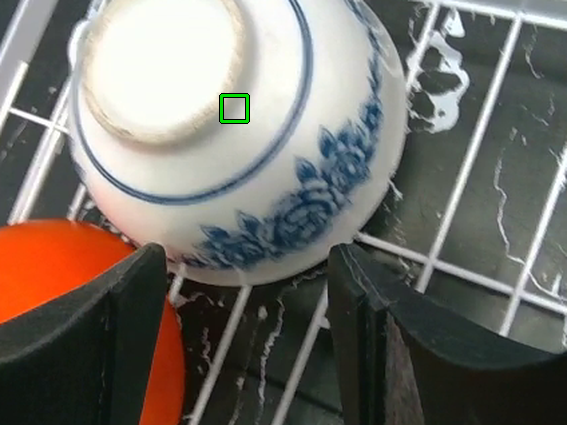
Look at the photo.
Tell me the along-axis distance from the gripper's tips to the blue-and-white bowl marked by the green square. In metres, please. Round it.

0.02 metres

